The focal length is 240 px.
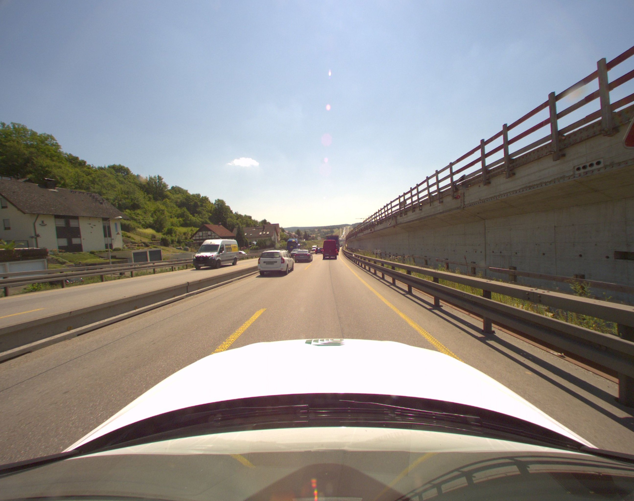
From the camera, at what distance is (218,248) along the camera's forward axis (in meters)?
22.6

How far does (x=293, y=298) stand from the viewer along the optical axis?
7.44 meters

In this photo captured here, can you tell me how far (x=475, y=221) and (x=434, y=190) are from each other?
2.70m

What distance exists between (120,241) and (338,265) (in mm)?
43808

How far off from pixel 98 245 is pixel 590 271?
55072mm

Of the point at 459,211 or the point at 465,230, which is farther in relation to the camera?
the point at 465,230

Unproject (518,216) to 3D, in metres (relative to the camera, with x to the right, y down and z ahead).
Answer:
(7.43, -1.20, 8.92)

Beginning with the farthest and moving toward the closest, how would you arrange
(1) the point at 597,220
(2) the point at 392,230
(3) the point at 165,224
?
1. (3) the point at 165,224
2. (2) the point at 392,230
3. (1) the point at 597,220

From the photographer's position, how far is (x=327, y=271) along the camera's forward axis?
16384 mm

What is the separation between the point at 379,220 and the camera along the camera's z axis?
86.4 feet

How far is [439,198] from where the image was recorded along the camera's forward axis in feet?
40.8

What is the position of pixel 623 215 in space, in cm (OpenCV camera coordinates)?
(742, -80, 582)

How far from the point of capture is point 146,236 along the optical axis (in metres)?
60.7

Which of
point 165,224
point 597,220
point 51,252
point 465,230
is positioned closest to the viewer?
point 597,220

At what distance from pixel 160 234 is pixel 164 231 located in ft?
5.04

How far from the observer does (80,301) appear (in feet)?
25.9

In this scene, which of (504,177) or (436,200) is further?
(436,200)

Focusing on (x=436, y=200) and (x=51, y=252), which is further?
(x=51, y=252)

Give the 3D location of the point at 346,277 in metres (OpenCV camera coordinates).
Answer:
(1.38, 1.51, 12.95)

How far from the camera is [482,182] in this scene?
29.9 feet

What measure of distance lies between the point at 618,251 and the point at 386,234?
72.3ft

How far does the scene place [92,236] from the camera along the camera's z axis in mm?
38449

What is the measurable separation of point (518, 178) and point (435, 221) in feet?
22.0
